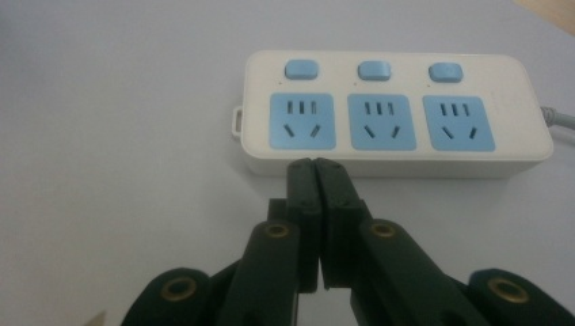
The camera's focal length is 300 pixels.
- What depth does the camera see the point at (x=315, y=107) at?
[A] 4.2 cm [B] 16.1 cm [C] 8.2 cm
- [B]
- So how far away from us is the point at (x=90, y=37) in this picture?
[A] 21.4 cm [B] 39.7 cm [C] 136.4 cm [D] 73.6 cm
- [A]
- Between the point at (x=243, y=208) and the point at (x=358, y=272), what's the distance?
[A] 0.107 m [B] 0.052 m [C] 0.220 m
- [A]
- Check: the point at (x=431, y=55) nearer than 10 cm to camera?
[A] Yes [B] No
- [B]
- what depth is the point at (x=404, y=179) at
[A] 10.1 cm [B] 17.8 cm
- [B]
